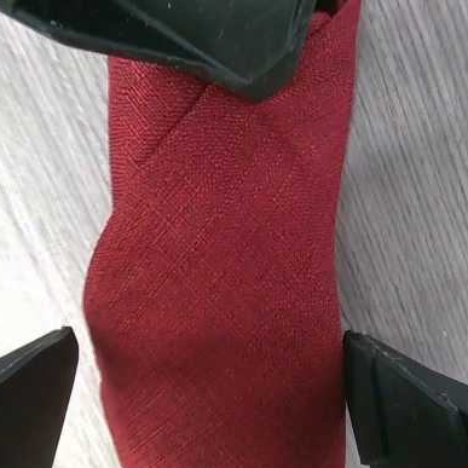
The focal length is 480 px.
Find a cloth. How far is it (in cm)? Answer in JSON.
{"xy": [211, 305], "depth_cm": 12.1}
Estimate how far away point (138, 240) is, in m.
0.120
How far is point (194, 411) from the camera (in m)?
0.127
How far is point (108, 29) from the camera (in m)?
0.081
